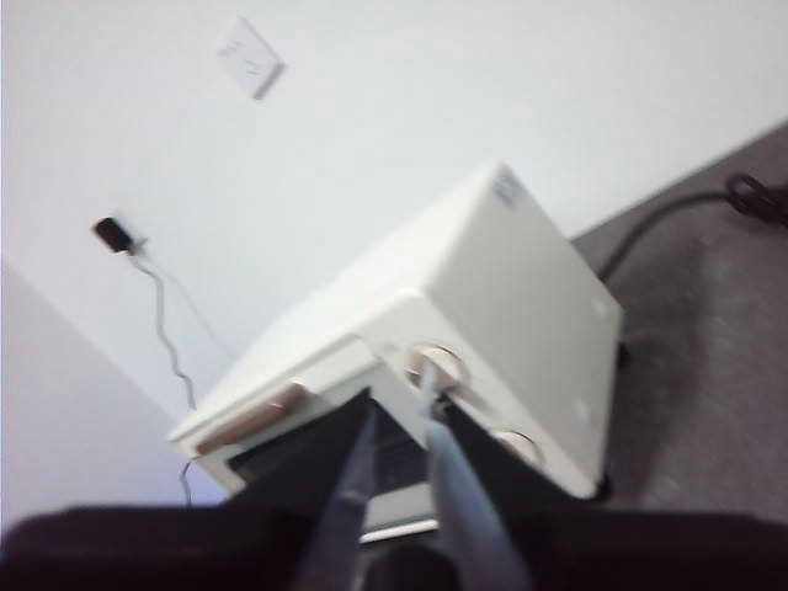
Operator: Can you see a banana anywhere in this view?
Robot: No, there isn't one.
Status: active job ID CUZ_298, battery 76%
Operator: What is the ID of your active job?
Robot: CUZ_298
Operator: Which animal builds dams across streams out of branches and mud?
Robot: The beaver
Operator: How far is it, along the gripper's heading, from the fingertips to the oven located at (x=493, y=320)? Answer in a sentence.
Robot: To be level with the oven located at (x=493, y=320), the gripper must still advance 8.2 inches.
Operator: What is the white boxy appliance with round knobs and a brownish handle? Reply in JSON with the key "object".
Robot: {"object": "toaster oven"}
Operator: Is the oven located at (x=493, y=320) left or right of the gripper, and by how much? Answer in a sentence.
Robot: With respect to the gripper tips, the lateral displacement of the oven located at (x=493, y=320) is 2.3 inches right.
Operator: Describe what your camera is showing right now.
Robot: A tilted, slightly blurry view shows a white toaster oven on a dark grey surface against a white wall, with my gripper's fingers in front of it.
